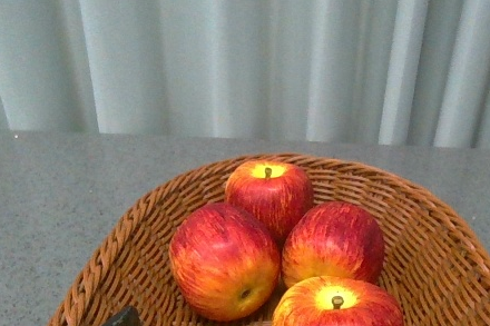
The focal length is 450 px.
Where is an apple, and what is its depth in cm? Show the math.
Position in the image: (225, 257)
Edge pixels: (191, 212), (255, 309)
Apparent size = sqrt((255 - 191)^2 + (309 - 212)^2) = 116 px
Actual size: about 7.4 cm
Depth = focal length * actual size / apparent size = 450 * 7.4 / 116 = 28.7 cm
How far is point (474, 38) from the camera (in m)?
0.554
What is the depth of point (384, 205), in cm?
36.3
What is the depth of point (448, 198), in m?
0.484
